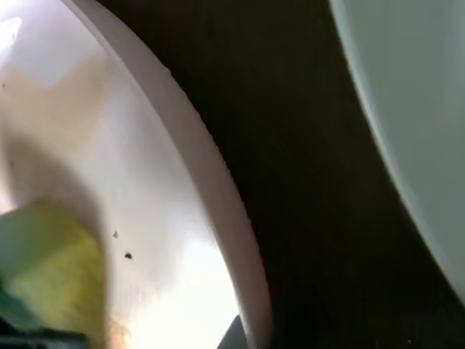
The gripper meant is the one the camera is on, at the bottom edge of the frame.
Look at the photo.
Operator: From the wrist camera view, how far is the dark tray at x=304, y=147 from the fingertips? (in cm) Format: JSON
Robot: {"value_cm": 4.4}
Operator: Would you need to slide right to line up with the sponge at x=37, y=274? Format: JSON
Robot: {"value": false}
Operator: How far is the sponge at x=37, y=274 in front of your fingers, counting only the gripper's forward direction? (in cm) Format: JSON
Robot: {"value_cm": 3.5}
